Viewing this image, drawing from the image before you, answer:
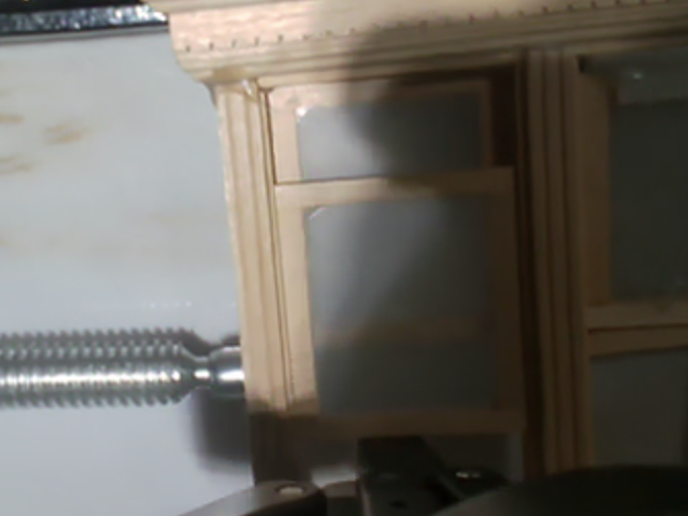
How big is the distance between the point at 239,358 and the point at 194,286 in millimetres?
22

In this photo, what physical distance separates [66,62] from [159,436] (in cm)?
9.7

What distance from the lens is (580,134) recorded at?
0.20 meters

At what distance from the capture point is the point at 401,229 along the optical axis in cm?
21.0

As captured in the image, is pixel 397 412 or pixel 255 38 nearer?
pixel 255 38

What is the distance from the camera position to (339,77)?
19.3 cm

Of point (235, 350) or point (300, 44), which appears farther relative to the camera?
point (235, 350)

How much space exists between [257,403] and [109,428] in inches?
2.03

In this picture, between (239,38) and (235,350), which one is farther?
(235,350)

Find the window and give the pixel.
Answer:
(495,239)

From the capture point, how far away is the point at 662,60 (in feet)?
0.63

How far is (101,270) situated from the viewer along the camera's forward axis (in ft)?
0.73

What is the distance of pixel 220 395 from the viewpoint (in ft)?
0.73

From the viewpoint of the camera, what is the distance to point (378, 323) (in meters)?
0.21

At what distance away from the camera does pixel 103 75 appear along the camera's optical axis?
0.694 feet

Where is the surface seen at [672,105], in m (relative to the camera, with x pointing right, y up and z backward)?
(0.066, 0.031, -0.198)

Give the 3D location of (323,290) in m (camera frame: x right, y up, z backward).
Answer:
(-0.005, -0.007, -0.211)

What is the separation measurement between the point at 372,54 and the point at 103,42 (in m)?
0.07
